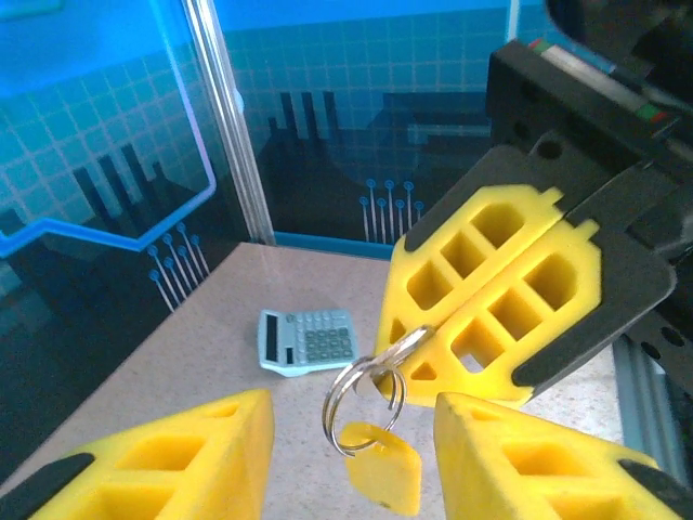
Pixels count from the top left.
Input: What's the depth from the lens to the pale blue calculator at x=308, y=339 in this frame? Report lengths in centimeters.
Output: Around 63.5cm.
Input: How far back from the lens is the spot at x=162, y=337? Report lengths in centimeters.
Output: Around 71.2cm.
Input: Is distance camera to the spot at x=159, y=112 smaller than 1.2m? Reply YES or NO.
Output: YES.
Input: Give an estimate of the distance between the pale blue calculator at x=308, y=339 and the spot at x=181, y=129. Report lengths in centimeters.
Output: Around 42.5cm.
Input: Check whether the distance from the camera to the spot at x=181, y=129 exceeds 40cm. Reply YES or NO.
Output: YES.
